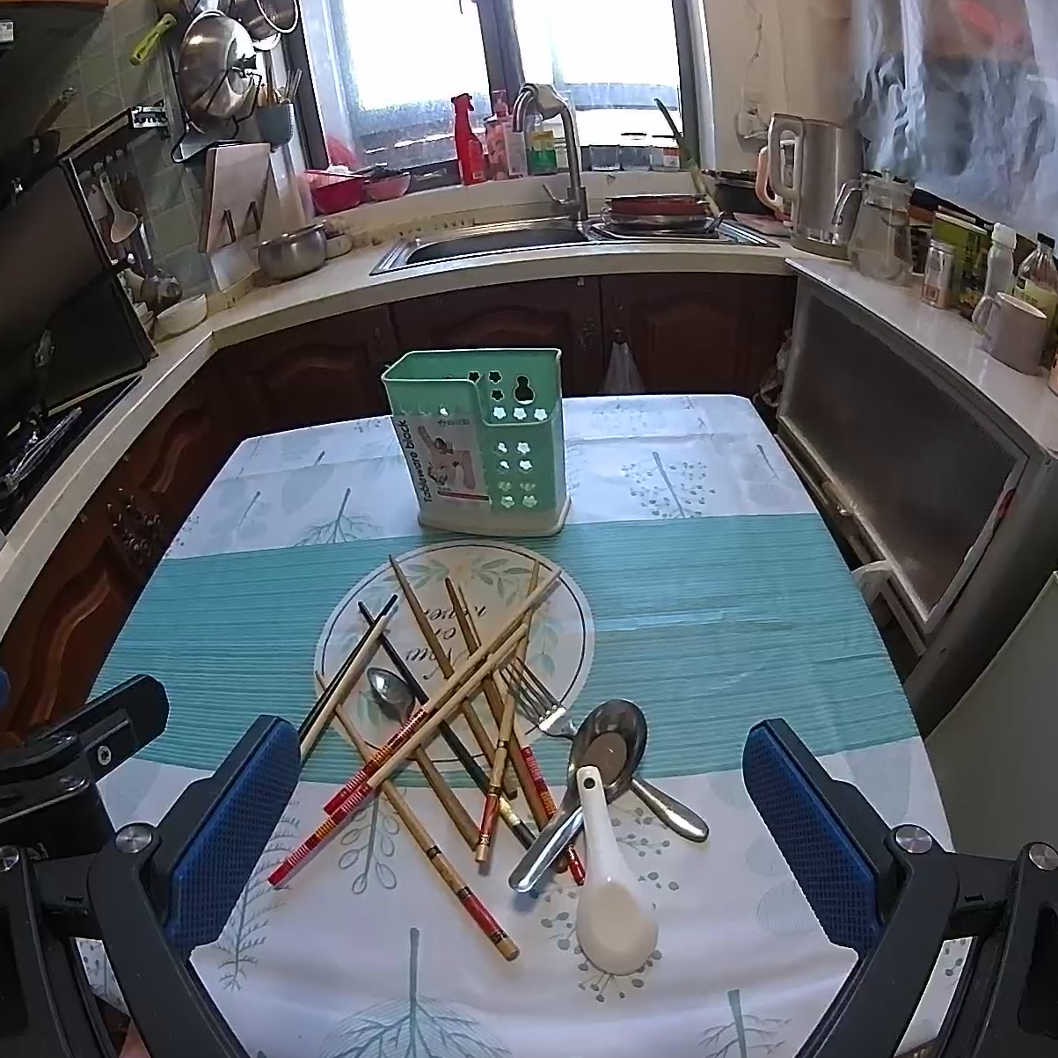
### how far apart the mint-green utensil holder seen at (479,430) and the fork seen at (538,704)
(A) 23.1 centimetres
(B) 99.7 centimetres
(C) 48.0 centimetres
(D) 206.9 centimetres
(A)

### In the real world, how wide is the mint-green utensil holder seen at (479,430)?
(A) 20.9 centimetres
(B) 14.5 centimetres
(B)

### distance from camera to the fork seen at (538,704)?
(A) 21.1 centimetres
(B) 12.1 centimetres
(C) 36.6 centimetres
(C)

